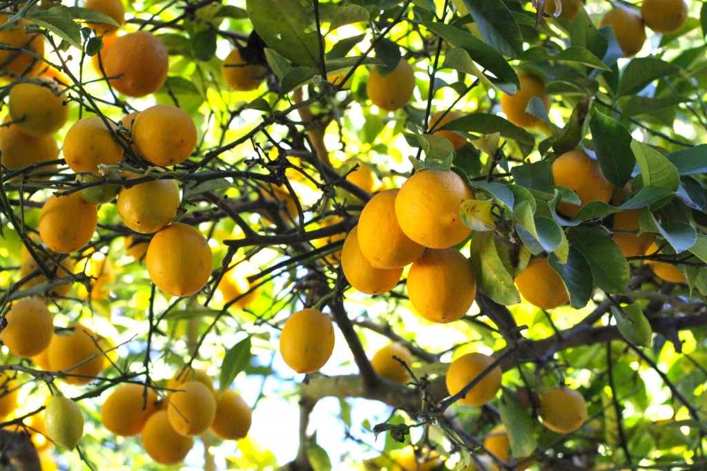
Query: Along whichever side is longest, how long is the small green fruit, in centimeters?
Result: 5.7 cm or so.
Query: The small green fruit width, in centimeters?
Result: About 4.0 cm across.
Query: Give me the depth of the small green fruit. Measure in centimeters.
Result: 103.6 cm from the camera.
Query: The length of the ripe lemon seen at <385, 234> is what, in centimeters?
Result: My estimate is 6.4 cm.
